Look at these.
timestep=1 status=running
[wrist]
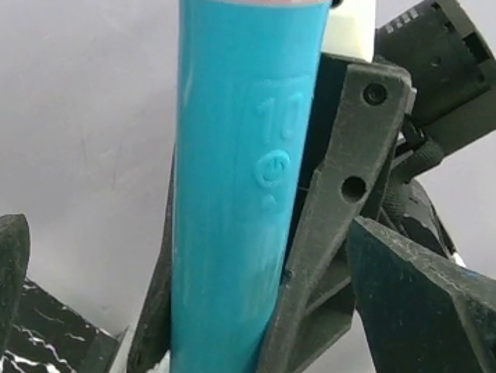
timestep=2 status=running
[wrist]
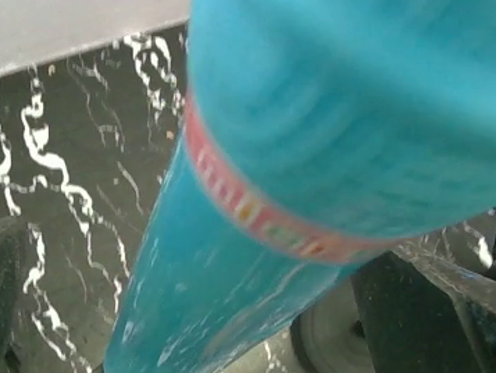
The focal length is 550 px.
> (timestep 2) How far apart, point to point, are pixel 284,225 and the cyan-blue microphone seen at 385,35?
3.1 cm
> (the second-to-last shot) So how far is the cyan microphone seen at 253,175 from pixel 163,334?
7.0 cm
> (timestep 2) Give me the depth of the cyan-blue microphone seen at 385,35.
4.0 cm
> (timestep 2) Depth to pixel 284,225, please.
6.6 cm
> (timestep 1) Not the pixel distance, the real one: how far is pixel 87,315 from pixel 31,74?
32.7 cm
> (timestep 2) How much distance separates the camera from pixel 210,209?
7.2 cm
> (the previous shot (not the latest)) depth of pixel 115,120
59.7 cm
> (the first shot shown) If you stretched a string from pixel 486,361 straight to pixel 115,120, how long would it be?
55.2 cm
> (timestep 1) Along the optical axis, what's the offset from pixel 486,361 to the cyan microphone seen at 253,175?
4.6 cm
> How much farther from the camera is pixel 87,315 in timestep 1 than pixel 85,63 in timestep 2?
19.1 cm
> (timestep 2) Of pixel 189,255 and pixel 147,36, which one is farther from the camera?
pixel 147,36
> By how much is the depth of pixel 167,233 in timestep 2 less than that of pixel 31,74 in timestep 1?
48.9 cm
